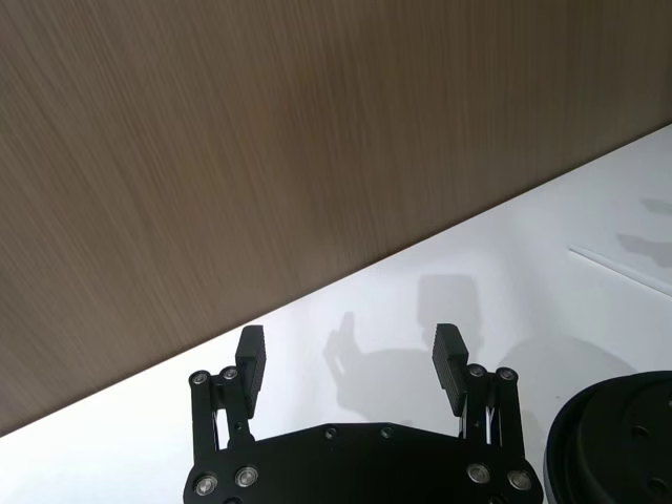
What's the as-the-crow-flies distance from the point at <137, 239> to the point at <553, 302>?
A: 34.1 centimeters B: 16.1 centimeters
A
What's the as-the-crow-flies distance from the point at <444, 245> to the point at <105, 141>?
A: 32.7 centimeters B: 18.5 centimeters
A
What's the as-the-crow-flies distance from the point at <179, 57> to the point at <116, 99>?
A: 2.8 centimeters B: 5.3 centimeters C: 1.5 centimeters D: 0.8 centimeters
B
